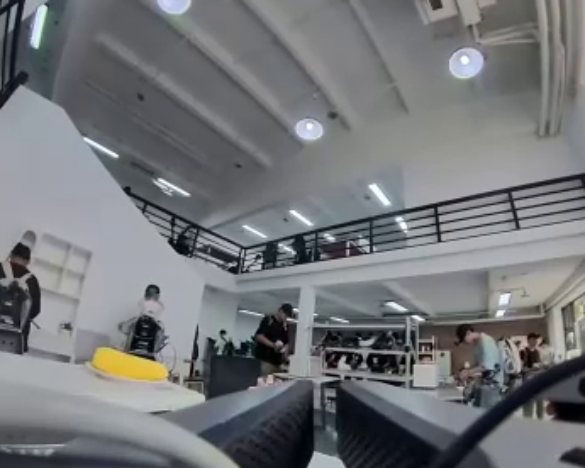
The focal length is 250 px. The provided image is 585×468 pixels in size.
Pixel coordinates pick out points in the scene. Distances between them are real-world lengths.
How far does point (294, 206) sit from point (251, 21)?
544.0cm

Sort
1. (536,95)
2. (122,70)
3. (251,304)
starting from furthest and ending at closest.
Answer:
(251,304) → (122,70) → (536,95)

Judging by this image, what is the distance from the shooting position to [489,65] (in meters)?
3.518

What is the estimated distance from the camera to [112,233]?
3.419 metres

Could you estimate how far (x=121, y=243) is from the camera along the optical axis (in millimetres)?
3498

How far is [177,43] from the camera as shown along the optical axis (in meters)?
4.636

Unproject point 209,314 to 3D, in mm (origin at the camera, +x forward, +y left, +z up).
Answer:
(7219, 2486, -2352)

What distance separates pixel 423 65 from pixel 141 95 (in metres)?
6.445

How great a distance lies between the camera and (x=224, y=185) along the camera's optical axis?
8986 millimetres

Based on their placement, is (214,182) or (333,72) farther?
(214,182)

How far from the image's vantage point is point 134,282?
11.637 feet

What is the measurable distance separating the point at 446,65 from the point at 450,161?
1928 mm

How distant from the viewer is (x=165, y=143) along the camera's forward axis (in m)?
7.184

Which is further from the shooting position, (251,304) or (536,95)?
(251,304)

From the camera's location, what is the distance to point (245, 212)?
8194mm

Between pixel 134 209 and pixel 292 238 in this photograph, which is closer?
pixel 134 209

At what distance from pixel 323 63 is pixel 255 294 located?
6.241 meters

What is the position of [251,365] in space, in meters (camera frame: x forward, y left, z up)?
(2.376, 0.430, -1.315)

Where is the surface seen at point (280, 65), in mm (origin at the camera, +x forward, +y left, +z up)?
(5046, 318, 3665)

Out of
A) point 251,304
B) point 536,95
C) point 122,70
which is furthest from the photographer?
point 251,304

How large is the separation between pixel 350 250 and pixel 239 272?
3452 millimetres

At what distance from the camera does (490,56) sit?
3356 mm

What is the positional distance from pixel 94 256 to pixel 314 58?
5.284m
